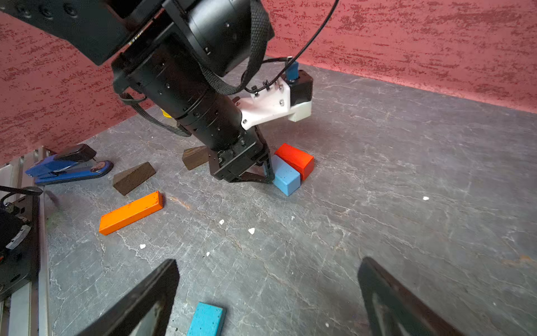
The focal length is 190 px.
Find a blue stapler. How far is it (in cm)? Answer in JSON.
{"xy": [71, 165], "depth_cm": 37.2}
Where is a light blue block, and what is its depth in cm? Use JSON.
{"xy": [286, 181], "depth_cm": 27.7}
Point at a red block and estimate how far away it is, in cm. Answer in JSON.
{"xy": [297, 159], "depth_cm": 29.8}
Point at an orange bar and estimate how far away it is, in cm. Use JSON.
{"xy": [116, 219], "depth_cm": 29.0}
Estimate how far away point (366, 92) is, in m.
0.448
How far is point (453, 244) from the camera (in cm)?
21.5
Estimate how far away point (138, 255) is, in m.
0.262
